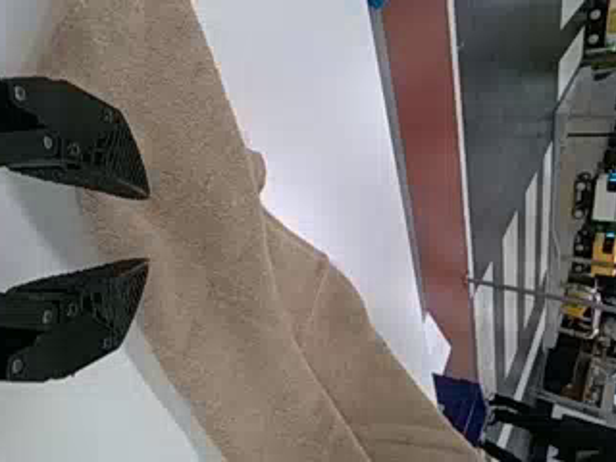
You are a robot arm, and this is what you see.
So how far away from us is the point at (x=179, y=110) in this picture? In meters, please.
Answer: 0.265 m
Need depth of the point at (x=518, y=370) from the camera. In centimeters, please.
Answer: 607.8 cm
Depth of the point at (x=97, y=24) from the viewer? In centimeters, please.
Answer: 22.4 cm
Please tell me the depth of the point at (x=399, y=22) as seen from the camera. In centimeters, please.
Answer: 212.4 cm
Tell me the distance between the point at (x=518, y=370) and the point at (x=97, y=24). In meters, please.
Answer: 6.970 m
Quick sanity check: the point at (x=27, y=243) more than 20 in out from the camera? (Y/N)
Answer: N
